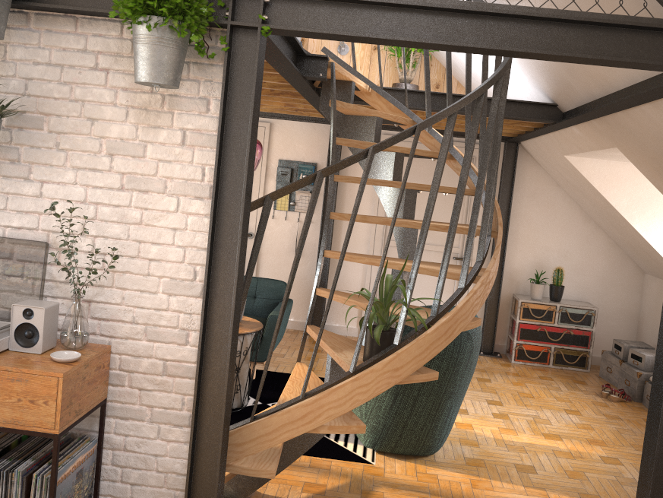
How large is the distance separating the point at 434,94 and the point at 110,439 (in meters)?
3.38

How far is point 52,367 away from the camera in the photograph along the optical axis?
8.45 ft

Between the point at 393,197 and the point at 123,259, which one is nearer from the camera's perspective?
the point at 123,259

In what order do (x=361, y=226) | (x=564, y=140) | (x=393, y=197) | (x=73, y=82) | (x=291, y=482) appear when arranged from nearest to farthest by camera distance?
(x=73, y=82) → (x=291, y=482) → (x=393, y=197) → (x=564, y=140) → (x=361, y=226)

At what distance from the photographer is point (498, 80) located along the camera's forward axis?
350cm

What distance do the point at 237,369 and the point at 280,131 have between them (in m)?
3.43

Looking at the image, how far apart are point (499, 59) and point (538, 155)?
3.12 metres

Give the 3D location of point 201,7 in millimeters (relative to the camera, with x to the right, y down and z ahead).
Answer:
(-502, -934, 2586)

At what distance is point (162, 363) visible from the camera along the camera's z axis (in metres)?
2.96

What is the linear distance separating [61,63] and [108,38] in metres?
0.23

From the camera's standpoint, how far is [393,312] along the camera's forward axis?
11.6ft

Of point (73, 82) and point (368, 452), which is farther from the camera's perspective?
point (368, 452)

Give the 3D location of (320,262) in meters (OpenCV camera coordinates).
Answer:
(-0.06, 0.08, 4.05)

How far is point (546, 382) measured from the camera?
6596 mm

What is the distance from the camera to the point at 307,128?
296 inches

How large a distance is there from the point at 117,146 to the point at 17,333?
0.86 meters

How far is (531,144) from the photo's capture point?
22.3 feet

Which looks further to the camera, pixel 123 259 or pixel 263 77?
pixel 263 77

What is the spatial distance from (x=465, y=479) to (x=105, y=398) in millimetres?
2339

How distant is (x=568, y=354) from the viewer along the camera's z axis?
23.4 feet

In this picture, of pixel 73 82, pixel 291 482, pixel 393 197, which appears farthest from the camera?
pixel 393 197

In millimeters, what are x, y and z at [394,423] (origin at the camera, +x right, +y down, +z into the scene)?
(407, 1121, 4360)

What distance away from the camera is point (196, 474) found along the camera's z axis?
296cm
